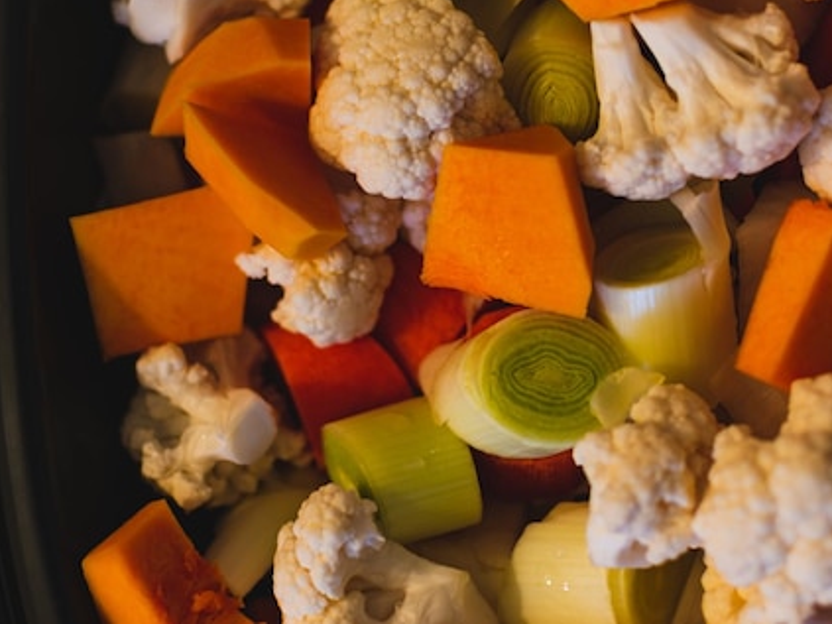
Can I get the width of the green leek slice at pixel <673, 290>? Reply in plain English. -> Roughly 29 millimetres.
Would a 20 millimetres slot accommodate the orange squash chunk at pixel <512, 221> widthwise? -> no
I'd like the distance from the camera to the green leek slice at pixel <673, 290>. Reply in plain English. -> Depth: 378 millimetres.
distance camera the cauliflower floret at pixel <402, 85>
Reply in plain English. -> The depth is 384 millimetres.
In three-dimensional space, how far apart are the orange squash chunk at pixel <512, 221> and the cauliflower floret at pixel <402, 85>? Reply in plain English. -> Best guess: 38 millimetres.
